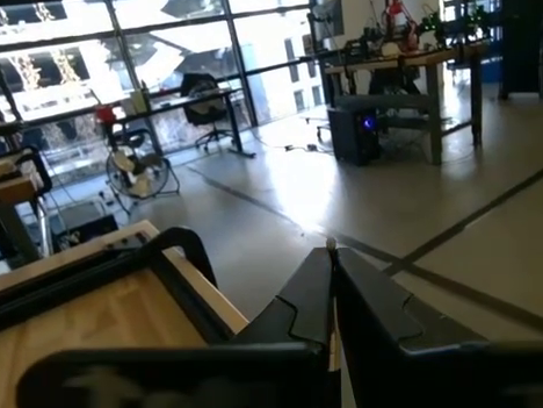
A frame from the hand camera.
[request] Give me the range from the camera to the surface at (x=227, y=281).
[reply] approx. 203.4 cm
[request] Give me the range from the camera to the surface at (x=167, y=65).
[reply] approx. 451.6 cm
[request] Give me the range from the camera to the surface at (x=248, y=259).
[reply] approx. 219.0 cm
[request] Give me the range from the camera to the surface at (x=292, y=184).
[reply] approx. 319.3 cm
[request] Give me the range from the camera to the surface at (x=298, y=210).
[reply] approx. 266.4 cm
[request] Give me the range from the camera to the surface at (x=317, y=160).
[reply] approx. 362.9 cm
